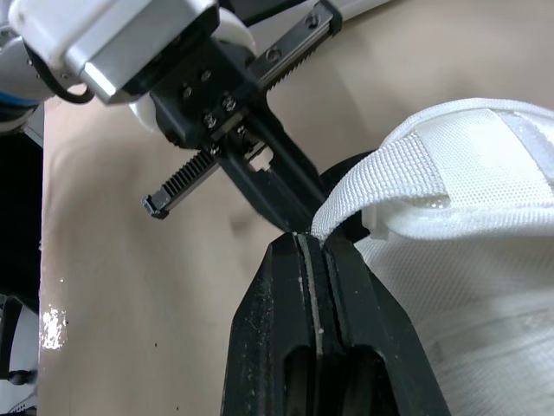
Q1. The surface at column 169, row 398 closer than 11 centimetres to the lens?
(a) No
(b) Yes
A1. a

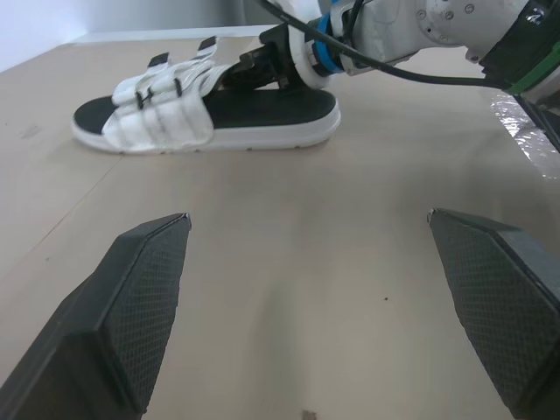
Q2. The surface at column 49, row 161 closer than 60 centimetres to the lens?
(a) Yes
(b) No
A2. a

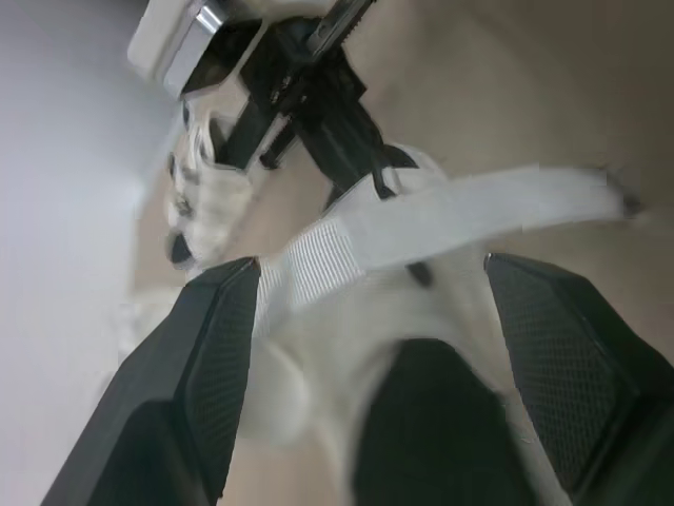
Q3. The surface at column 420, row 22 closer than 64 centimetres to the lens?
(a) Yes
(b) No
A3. a

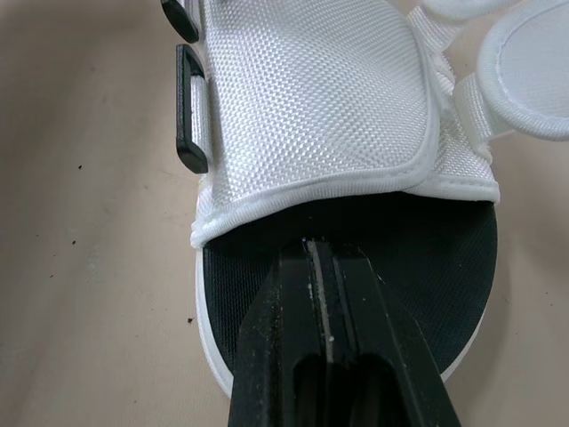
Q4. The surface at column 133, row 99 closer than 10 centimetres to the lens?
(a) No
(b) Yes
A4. a

